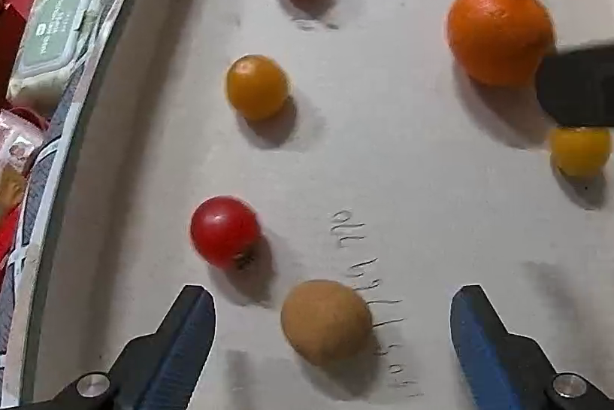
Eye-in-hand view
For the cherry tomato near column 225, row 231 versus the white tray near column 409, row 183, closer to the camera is the cherry tomato.
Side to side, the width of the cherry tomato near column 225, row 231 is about 0.8 inches.
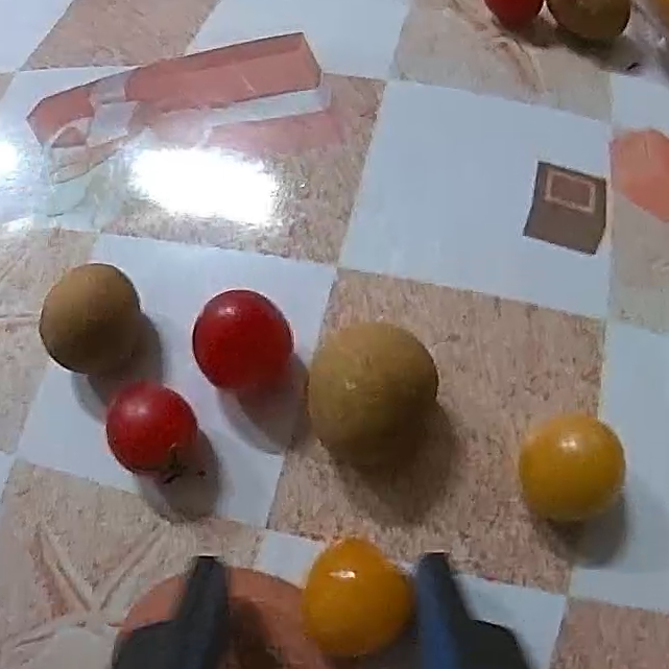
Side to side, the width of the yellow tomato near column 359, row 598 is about 0.8 inches.
